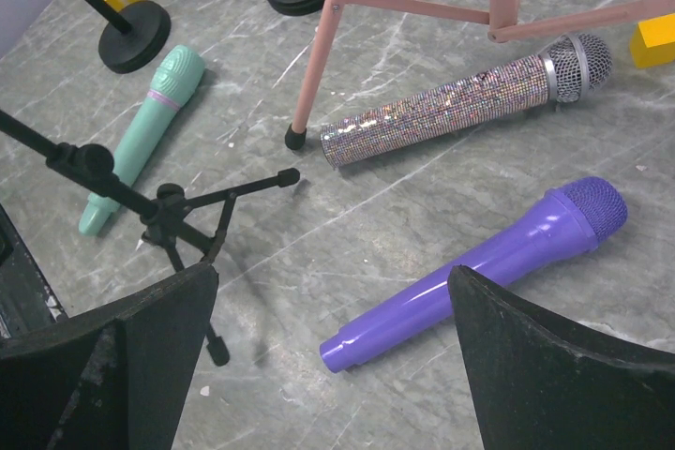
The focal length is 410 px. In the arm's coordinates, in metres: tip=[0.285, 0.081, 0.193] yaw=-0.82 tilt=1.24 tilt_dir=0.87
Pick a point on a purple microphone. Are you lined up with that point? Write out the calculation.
Purple microphone: pixel (578, 215)
Where the gripper would land if lowered vertically: (409, 322)
Error right in the picture ≈ 0.116 m
Error up in the picture ≈ 0.061 m
Picture right, in the arm's axes = (cos(yaw), sin(yaw)) = (cos(-0.82), sin(-0.82)) = (0.682, -0.731)
Picture up, in the arm's axes = (-sin(yaw), cos(yaw)) = (0.731, 0.682)
Move = error right × picture right + error up × picture up = 0.116 × (0.682, -0.731) + 0.061 × (0.731, 0.682) = (0.124, -0.043) m
Target = tip + move = (0.285, 0.081) + (0.124, -0.043) = (0.409, 0.038) m
Length of the move = √(0.124² + (-0.043)²) = 0.131 m
Lined up (within 0.02 m)? 0.131 ≥ 0.02, so no
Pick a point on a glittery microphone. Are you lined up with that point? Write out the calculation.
Glittery microphone: pixel (562, 74)
Where the gripper would land if lowered vertically: (409, 322)
Error right in the picture ≈ 0.125 m
Error up in the picture ≈ 0.172 m
Picture right, in the arm's axes = (cos(yaw), sin(yaw)) = (cos(-0.82), sin(-0.82)) = (0.682, -0.731)
Picture up, in the arm's axes = (-sin(yaw), cos(yaw)) = (0.731, 0.682)
Move = error right × picture right + error up × picture up = 0.125 × (0.682, -0.731) + 0.172 × (0.731, 0.682) = (0.211, 0.026) m
Target = tip + move = (0.285, 0.081) + (0.211, 0.026) = (0.496, 0.107) m
Length of the move = √(0.211² + 0.026²) = 0.213 m
Lined up (within 0.02 m)? 0.213 ≥ 0.02, so no
